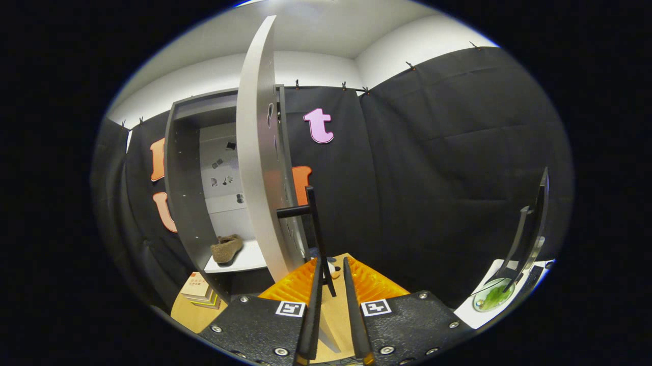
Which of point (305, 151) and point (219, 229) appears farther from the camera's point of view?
point (305, 151)

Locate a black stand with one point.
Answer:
[530,229]

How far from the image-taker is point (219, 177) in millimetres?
616

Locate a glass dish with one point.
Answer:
[491, 297]

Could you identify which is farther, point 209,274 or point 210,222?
point 210,222

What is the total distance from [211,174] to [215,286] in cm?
52.7

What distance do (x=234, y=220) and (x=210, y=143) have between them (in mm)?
421

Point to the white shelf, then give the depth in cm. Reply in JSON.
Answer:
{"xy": [249, 262], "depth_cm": 44.8}

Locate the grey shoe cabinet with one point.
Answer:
[179, 173]

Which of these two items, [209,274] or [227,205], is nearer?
[209,274]

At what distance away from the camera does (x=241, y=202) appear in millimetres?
658

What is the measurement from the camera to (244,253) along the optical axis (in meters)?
0.51

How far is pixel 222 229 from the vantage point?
0.61 m

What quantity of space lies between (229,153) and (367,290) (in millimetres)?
769

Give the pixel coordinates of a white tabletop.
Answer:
[476, 315]

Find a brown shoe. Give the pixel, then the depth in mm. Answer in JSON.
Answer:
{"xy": [226, 249], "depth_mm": 416}

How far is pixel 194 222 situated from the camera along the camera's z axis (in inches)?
16.55

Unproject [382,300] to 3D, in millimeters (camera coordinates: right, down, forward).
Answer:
(26, 63, 63)

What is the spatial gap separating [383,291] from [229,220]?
736mm

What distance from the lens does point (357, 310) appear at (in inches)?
2.37

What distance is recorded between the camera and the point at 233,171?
0.64 m

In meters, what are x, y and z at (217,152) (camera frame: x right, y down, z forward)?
(-0.503, -0.189, 0.607)

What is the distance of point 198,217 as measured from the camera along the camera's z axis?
469 millimetres
